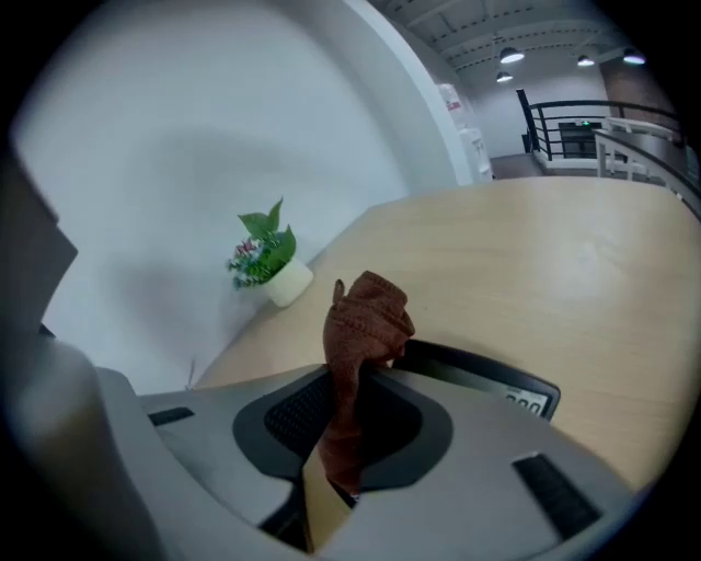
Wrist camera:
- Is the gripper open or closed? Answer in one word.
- Closed
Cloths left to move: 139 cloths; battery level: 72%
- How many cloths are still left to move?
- 139 cloths
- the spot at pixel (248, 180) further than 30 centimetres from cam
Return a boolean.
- true
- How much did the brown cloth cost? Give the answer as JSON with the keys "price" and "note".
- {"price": null, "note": "The photo can't show what the cloth cost."}
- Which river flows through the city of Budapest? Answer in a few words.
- The Danube
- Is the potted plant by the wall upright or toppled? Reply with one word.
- Upright
